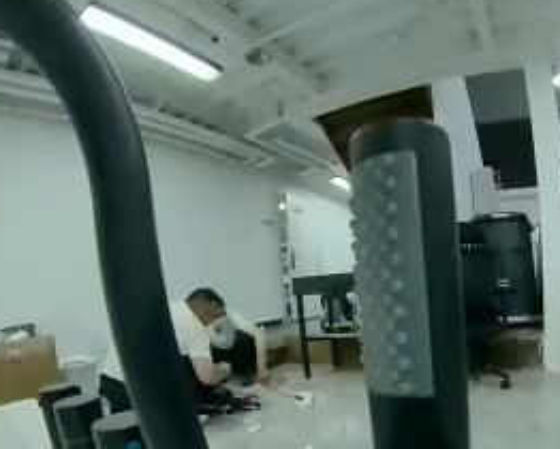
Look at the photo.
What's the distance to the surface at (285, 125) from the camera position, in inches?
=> 174.2 inches
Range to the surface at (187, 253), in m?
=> 4.100 meters
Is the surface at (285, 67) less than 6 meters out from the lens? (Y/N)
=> Y
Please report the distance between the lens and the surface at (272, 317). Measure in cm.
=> 487.9 centimeters
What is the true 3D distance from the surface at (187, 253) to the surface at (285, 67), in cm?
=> 226.8 centimeters
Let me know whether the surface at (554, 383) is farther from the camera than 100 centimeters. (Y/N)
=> Y
